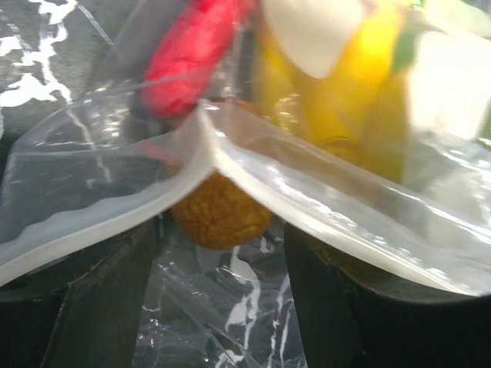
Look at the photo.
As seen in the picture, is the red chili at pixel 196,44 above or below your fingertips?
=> above
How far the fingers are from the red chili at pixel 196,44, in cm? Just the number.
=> 8.0
